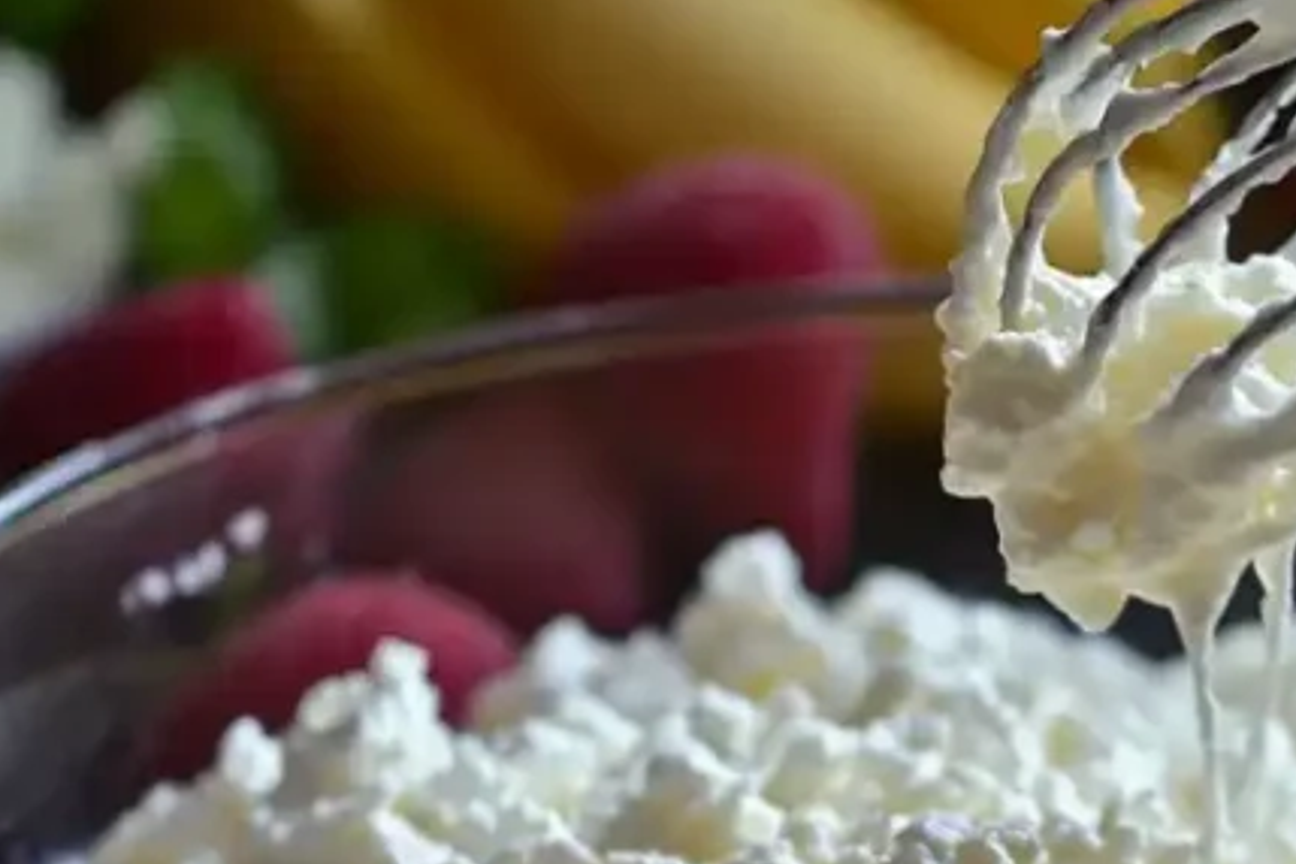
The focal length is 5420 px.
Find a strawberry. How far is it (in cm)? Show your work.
Position in the image: (750, 382)
Edges: (687, 164), (820, 584)
Apparent span = √((820 − 687)² + (584 − 164)²) = 441 px
Actual span ≈ 4.9 cm
Depth = focal length × actual span ÷ apparent span = 5420 × 4.9 ÷ 441 = 60.2 cm
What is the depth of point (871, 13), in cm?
66.2
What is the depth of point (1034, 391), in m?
0.488
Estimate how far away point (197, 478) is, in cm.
57.3
